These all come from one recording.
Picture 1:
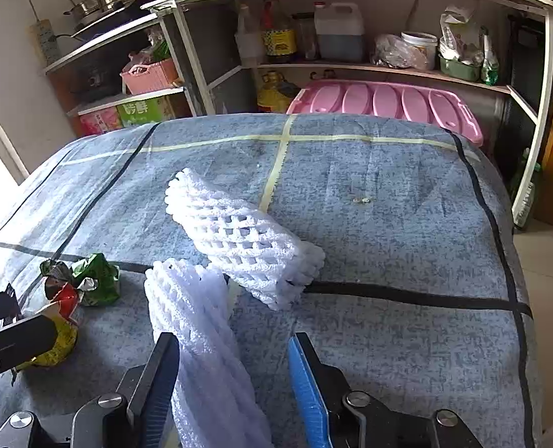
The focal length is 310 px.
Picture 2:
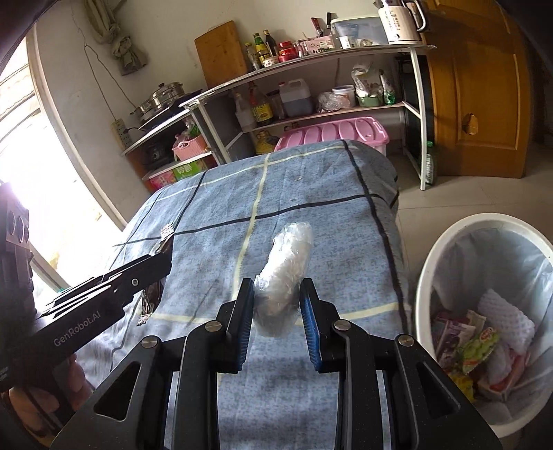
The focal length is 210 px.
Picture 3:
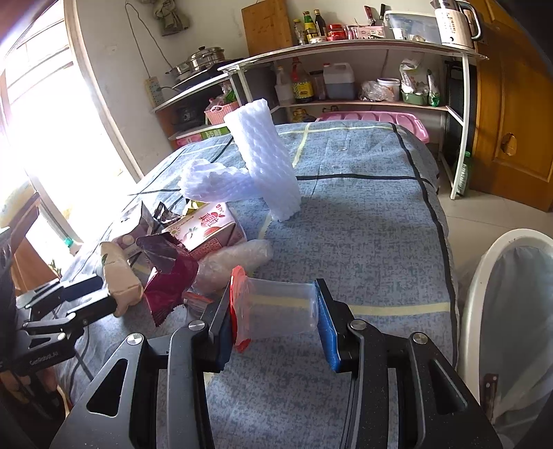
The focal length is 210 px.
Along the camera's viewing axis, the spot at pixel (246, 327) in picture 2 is 8.5 cm out.
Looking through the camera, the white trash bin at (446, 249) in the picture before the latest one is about 15.9 cm away.
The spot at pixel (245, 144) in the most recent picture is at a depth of 14.5 cm.
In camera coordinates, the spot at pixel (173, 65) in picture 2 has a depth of 103.8 cm.
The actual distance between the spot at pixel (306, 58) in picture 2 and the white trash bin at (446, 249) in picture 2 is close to 81.8 cm.
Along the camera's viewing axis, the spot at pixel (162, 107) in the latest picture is 107.8 cm out.
